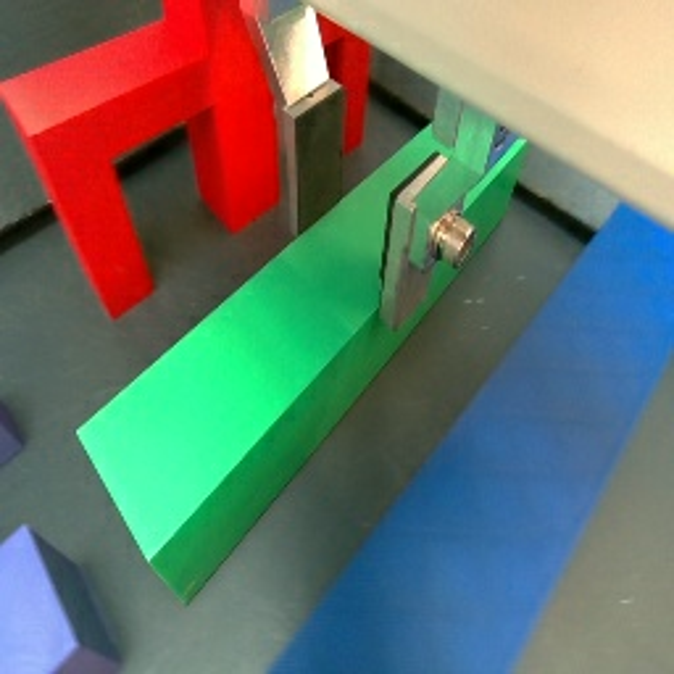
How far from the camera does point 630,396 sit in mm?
125

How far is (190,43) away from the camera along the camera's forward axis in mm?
155

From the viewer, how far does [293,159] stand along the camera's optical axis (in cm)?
15.1

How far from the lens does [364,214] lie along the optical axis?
17.3cm

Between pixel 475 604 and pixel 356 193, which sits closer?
pixel 475 604

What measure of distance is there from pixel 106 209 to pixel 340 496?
11.7cm

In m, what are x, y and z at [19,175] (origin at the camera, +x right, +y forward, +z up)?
(-0.144, 0.191, 0.058)

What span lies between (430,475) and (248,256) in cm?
12.4

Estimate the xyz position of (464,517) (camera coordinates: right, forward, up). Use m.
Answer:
(0.035, 0.106, -0.034)

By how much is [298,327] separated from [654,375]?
0.12m

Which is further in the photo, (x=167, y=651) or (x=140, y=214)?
(x=140, y=214)

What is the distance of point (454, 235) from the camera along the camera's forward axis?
0.379ft

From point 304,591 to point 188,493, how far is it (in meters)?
0.04

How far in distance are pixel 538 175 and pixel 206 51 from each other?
6.80 inches

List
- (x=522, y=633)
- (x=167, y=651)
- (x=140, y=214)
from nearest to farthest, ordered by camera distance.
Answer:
(x=522, y=633)
(x=167, y=651)
(x=140, y=214)

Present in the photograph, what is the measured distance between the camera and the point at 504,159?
0.20 m

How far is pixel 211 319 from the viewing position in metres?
0.14

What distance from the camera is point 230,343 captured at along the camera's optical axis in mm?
139

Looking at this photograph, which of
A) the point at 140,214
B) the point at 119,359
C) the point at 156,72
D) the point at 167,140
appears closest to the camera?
the point at 156,72

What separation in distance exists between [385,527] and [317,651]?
2.7cm

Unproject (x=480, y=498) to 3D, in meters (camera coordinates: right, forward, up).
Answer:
(0.040, 0.108, -0.031)

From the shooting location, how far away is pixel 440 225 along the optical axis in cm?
11.7

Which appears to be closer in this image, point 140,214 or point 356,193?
point 356,193
